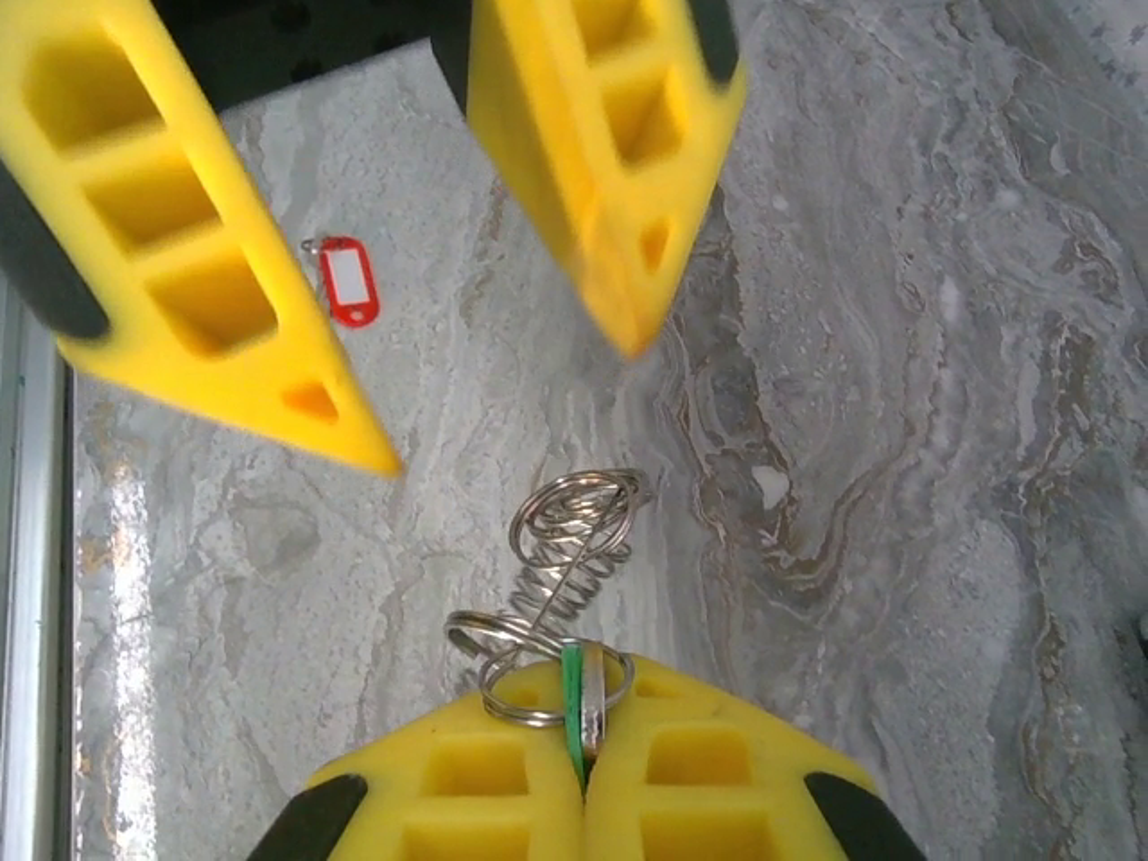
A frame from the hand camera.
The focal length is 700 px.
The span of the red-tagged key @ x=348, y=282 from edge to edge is 22 millimeters.
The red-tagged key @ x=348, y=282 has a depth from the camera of 329 millimeters.
